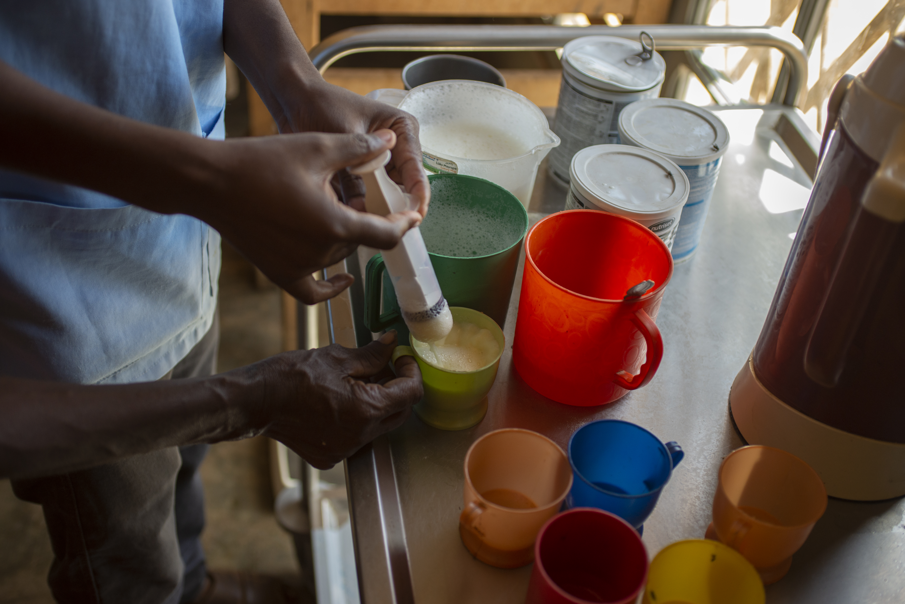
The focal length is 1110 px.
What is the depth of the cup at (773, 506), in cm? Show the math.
Opposite edges: (791, 453), (733, 548)
Real size ≈ 7.8 cm
Size in pixels = sqrt((791 - 733)^2 + (548 - 453)^2) = 111 px
Distance = focal length * real size / size in pixels = 1110 * 7.8 / 111 = 78.0 cm
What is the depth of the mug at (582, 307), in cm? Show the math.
Opposite edges: (592, 210), (592, 406)
Real size ≈ 15.8 cm
Size in pixels = 406 - 210 = 196 px
Distance = focal length * real size / size in pixels = 1110 * 15.8 / 196 = 89.5 cm
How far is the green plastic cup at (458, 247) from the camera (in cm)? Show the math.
Opposite edges: (367, 264), (517, 263)
Real size ≈ 12.3 cm
Size in pixels = sqrt((517 - 367)^2 + (264 - 263)^2) = 150 px
Distance = focal length * real size / size in pixels = 1110 * 12.3 / 150 = 91.0 cm
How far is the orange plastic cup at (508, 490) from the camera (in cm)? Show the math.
Opposite edges: (514, 428), (514, 568)
Real size ≈ 9.6 cm
Size in pixels = 568 - 428 = 140 px
Distance = focal length * real size / size in pixels = 1110 * 9.6 / 140 = 76.1 cm
